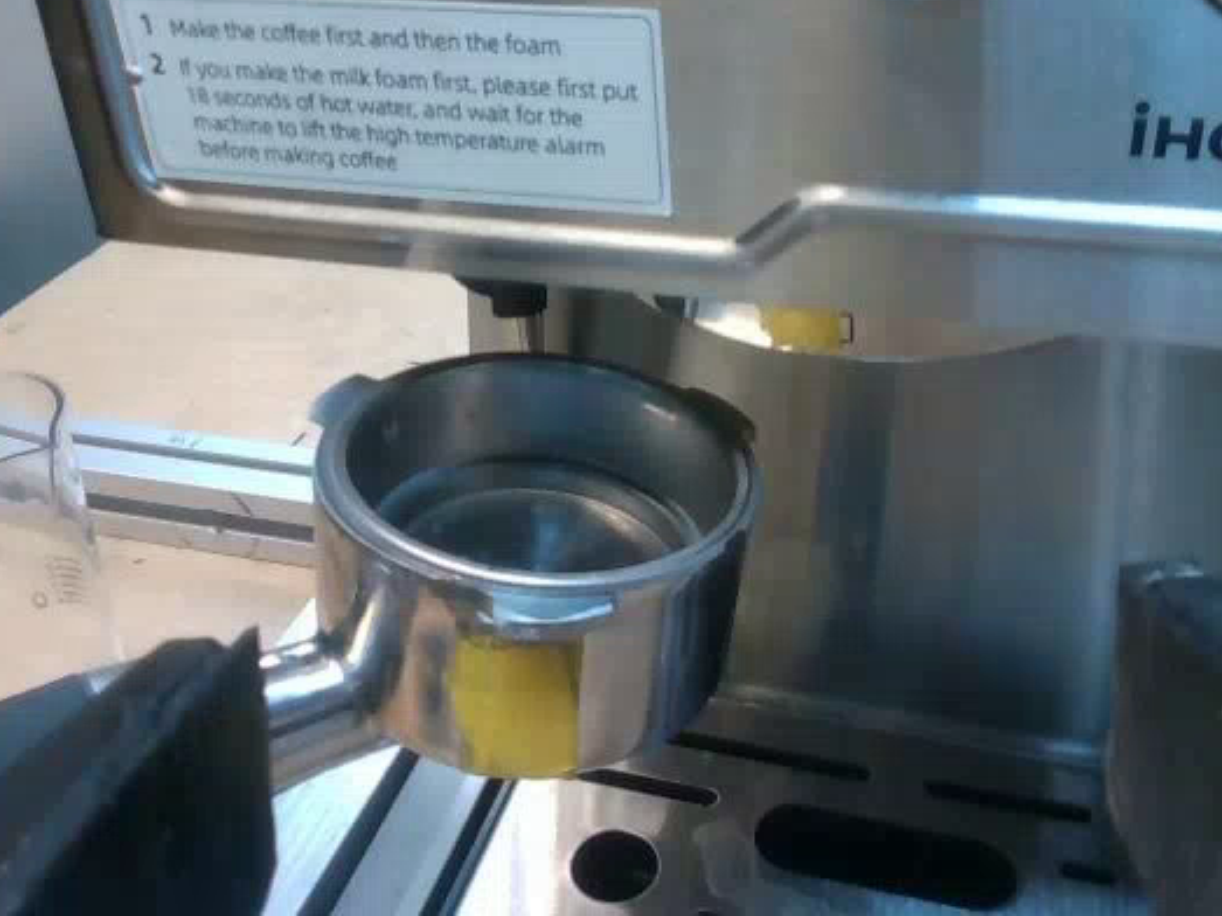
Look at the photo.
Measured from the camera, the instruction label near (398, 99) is 17.1 cm away.
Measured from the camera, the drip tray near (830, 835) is 31.7 cm away.
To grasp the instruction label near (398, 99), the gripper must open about 2.5 cm.
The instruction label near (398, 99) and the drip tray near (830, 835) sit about 20.9 cm from each other.
